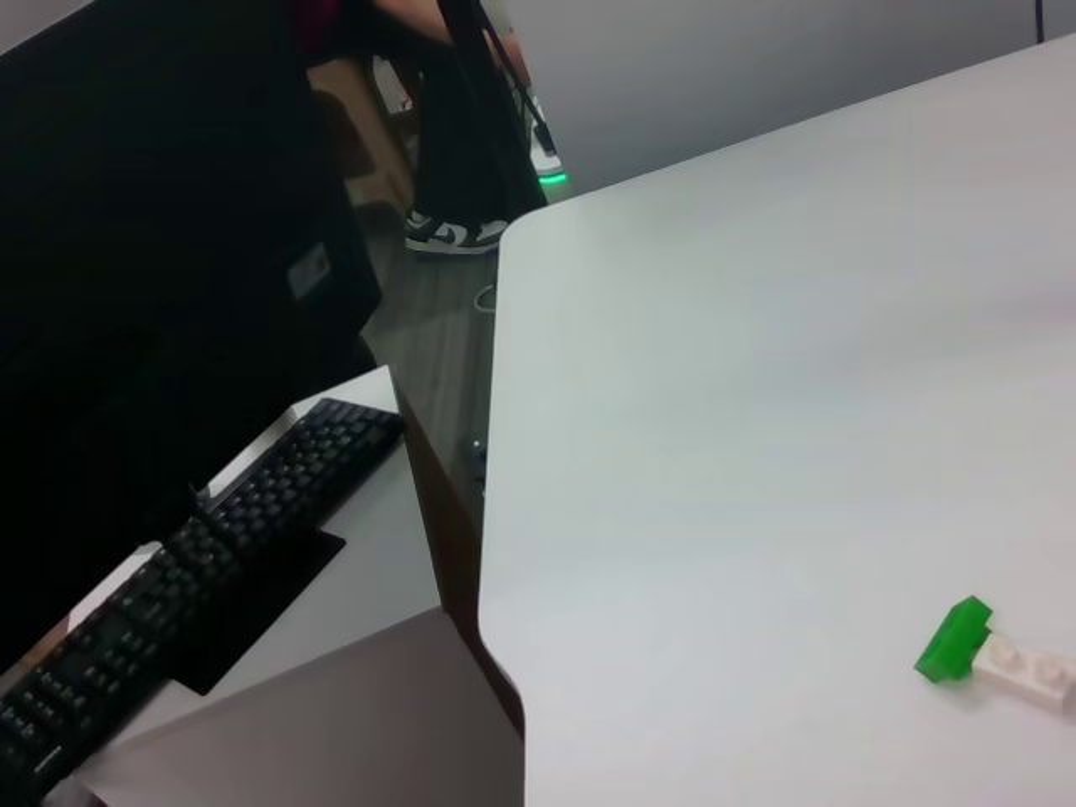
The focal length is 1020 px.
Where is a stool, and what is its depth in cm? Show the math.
Pixel: (379, 172)
Edges: (337, 59), (387, 203)
Size in pixels = sqrt((387 - 337)^2 + (203 - 59)^2) = 152 px
Physical size ≈ 35.3 cm
Depth = focal length * physical size / size in pixels = 1020 * 35.3 / 152 = 236.9 cm
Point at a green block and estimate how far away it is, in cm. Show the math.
Pixel: (947, 659)
Edges: (934, 681), (984, 603)
Size in pixels = sqrt((984 - 934)^2 + (681 - 603)^2) = 93 px
Physical size ≈ 3.4 cm
Depth = focal length * physical size / size in pixels = 1020 * 3.4 / 93 = 37.3 cm
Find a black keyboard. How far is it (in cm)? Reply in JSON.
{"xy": [64, 706], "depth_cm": 78.5}
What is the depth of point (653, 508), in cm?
48.6
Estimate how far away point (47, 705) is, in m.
0.792
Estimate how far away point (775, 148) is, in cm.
69.6
